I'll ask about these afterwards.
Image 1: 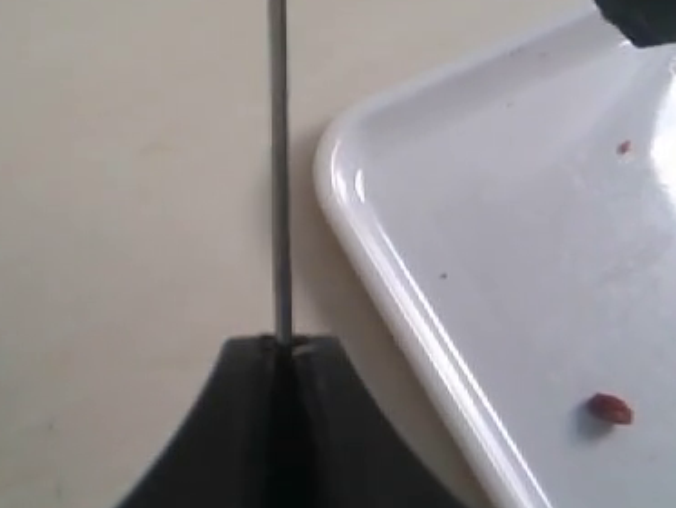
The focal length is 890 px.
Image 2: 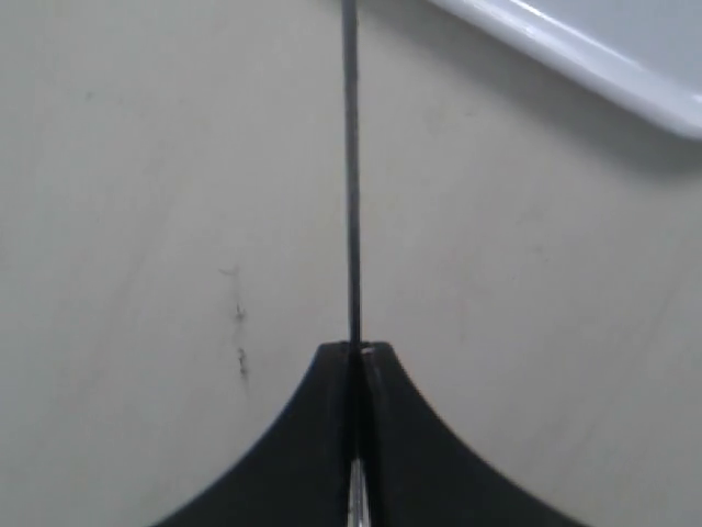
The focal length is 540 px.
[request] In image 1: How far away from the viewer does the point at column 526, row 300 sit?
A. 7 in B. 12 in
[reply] B
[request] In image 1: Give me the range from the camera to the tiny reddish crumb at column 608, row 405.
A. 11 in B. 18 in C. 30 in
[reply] A
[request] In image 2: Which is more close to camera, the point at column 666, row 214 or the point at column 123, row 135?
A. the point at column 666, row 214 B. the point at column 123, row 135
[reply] A
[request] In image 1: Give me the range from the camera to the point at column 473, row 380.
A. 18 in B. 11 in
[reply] B
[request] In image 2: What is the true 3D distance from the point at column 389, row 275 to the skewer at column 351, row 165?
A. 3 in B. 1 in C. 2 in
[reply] C
